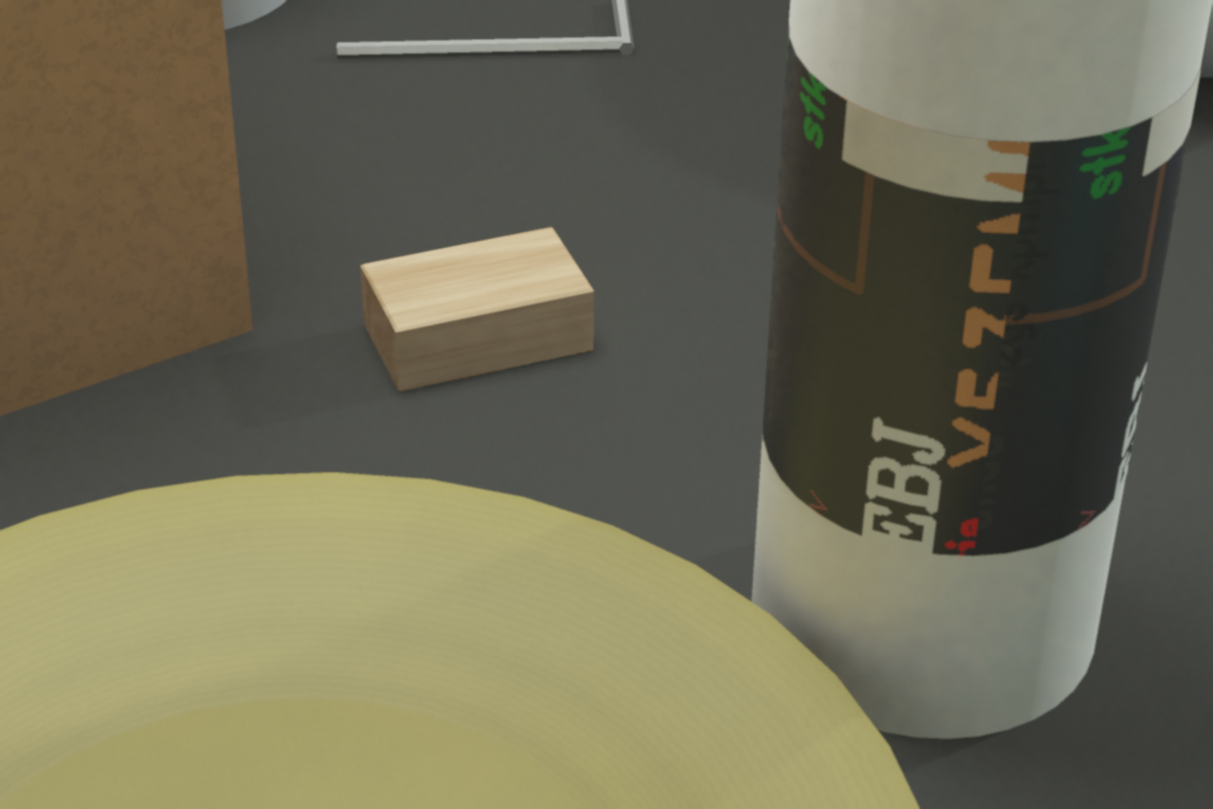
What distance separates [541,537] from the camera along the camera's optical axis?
0.416 metres

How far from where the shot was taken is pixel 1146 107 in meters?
0.336

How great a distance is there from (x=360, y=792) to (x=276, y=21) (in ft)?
0.867

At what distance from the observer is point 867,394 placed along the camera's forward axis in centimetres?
36.5

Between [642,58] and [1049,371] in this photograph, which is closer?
[1049,371]

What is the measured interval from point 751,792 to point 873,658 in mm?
34

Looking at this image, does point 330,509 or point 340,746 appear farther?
point 330,509

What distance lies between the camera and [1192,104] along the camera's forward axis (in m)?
0.351

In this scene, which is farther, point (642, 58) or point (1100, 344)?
point (642, 58)

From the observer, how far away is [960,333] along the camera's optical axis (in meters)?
0.352

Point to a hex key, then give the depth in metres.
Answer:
[499, 45], 0.581 metres

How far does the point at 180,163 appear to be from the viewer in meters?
0.460

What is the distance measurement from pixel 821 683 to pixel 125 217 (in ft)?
0.544

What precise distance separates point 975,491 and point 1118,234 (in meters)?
0.047

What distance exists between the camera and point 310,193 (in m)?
0.533

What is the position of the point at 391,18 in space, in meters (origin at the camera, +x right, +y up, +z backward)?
(-0.053, 0.095, -0.597)

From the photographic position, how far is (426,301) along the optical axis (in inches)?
18.65

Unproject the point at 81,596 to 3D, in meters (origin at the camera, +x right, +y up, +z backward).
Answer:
(-0.088, -0.032, -0.408)
